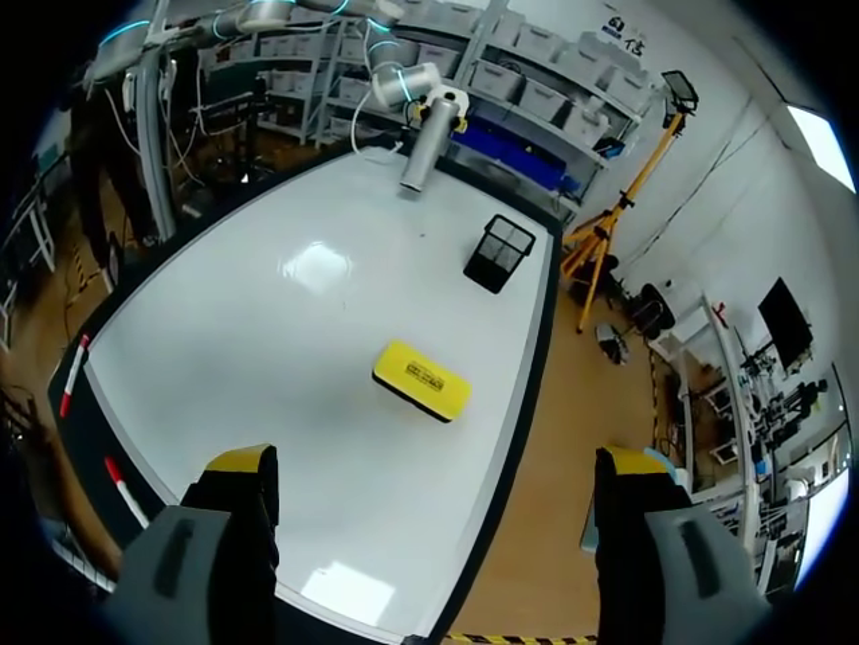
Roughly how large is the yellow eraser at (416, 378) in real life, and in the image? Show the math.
Real size ≈ 10.6 cm
Opposite edges: (381, 357), (463, 407)
Apparent size = sqrt((463 - 381)^2 + (407 - 357)^2) = 96 px
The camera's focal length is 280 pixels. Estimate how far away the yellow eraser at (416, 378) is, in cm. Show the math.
Distance = focal length * real size / apparent size = 280 * 10.6 / 96 = 30.9 cm
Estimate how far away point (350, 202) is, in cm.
50.1
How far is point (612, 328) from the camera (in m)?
1.918
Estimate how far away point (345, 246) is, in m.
0.429
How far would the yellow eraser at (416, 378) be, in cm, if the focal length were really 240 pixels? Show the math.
Distance = focal length * real size / apparent size = 240 * 10.6 / 96 = 26.5 cm
